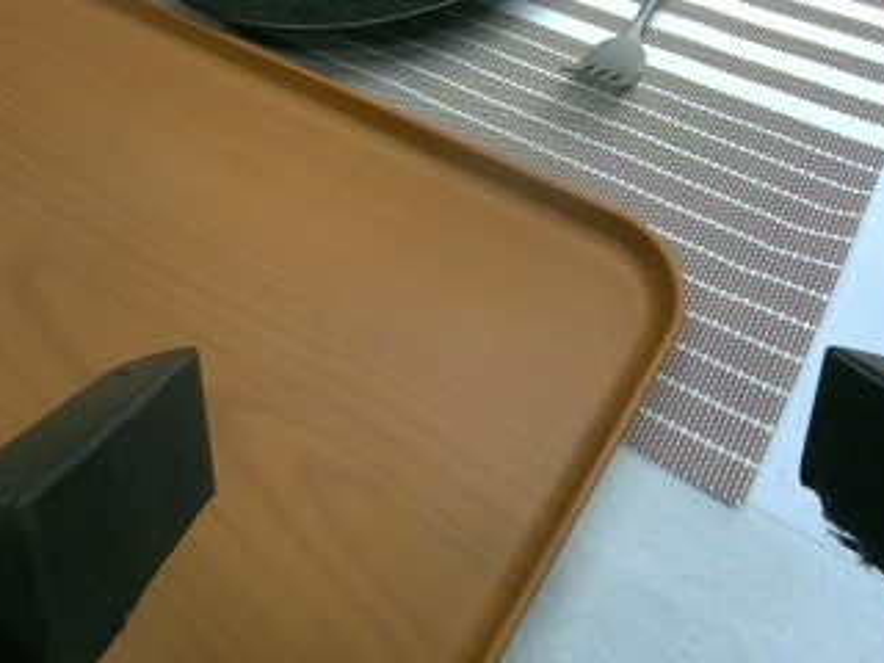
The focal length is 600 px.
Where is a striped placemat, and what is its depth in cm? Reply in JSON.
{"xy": [733, 150], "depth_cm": 22.6}
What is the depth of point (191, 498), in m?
0.086
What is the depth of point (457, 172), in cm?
22.2
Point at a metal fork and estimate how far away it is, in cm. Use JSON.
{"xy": [611, 62], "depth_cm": 24.6}
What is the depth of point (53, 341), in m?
0.201
